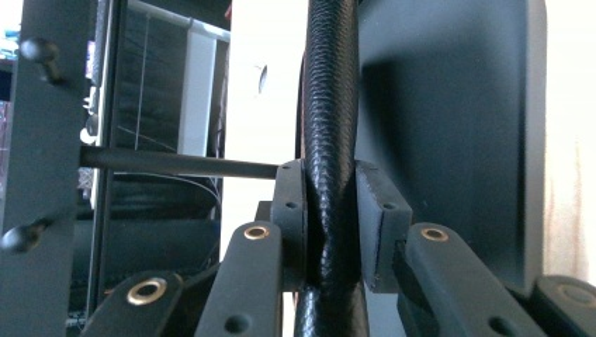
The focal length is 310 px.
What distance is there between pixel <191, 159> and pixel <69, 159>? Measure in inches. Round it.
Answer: 2 in
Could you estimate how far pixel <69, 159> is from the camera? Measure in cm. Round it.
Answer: 14 cm
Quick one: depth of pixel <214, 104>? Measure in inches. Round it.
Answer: 57 in
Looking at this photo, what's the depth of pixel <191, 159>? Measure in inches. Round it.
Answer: 7 in
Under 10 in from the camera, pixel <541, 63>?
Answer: yes
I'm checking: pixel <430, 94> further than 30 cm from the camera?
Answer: no
